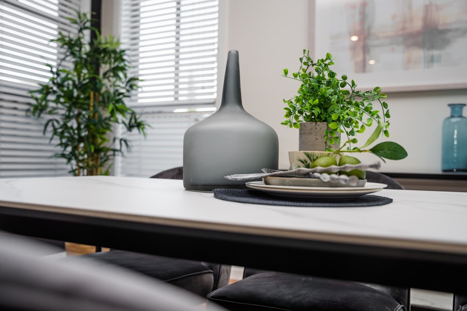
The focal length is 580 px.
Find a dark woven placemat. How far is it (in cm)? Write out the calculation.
Location: (295, 202)
Opposite edges: (214, 195), (390, 202)
Size in pixels = sqrt((390 - 214)^2 + (202 - 195)^2) = 176 px
Real size: about 35.5 cm
Depth = focal length * real size / size in pixels = 580 * 35.5 / 176 = 117.0 cm
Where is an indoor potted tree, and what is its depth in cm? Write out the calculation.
Location: (87, 99)
Opposite edges: (85, 14), (89, 175)
Size in pixels = sqrt((89 - 85)^2 + (175 - 14)^2) = 161 px
Real size: about 96.5 cm
Depth = focal length * real size / size in pixels = 580 * 96.5 / 161 = 347.6 cm
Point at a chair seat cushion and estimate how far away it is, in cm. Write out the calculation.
Location: (160, 269)
Opposite edges: (65, 259), (213, 280)
Size in pixels = sqrt((213 - 65)^2 + (280 - 259)^2) = 149 px
Real size: about 42.0 cm
Depth = focal length * real size / size in pixels = 580 * 42.0 / 149 = 163.5 cm
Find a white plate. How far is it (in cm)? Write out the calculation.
Location: (316, 191)
Opposite edges: (245, 184), (385, 187)
Size in pixels = sqrt((385 - 245)^2 + (187 - 184)^2) = 140 px
Real size: about 27.3 cm
Depth = focal length * real size / size in pixels = 580 * 27.3 / 140 = 113.1 cm
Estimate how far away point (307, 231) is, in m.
0.87
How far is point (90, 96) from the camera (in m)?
3.47
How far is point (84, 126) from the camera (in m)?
3.40
